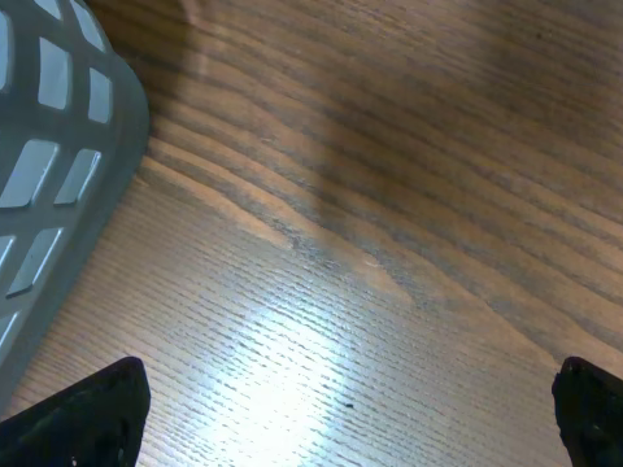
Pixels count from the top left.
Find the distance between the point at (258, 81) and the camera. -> The camera is 7.6 in from the point at (258, 81).
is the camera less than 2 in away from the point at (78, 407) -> no
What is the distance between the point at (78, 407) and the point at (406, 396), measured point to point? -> 5.9 in
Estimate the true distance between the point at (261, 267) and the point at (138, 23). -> About 5.0 in apart.
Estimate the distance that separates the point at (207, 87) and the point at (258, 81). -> About 1.0 in, straight-line.
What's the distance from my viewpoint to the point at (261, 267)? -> Estimated at 7.8 in.
